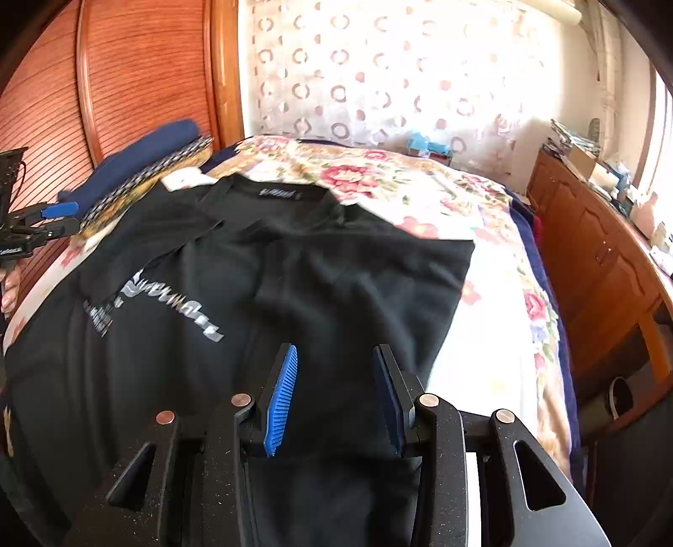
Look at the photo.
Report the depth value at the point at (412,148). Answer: Around 156.7 cm.
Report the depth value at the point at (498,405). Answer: Around 16.5 cm.
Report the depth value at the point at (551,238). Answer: Around 116.4 cm.
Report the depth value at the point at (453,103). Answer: Around 134.5 cm.
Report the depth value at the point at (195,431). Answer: Around 6.5 cm.
